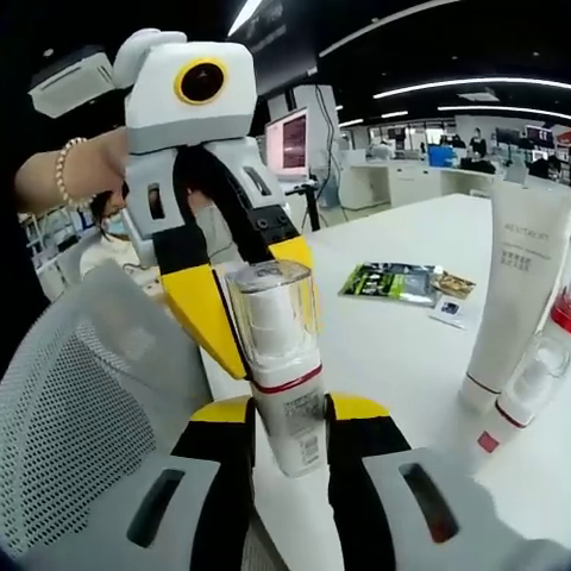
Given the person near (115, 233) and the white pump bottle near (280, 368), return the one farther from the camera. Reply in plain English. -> For the person near (115, 233) versus the white pump bottle near (280, 368), the deeper object is the person.
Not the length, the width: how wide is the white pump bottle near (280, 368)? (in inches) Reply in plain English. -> To grasp the white pump bottle near (280, 368), the gripper must open about 1.1 inches.
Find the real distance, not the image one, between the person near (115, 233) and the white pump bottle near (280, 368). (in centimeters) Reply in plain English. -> Going straight from the person near (115, 233) to the white pump bottle near (280, 368) covers 91.5 centimeters.
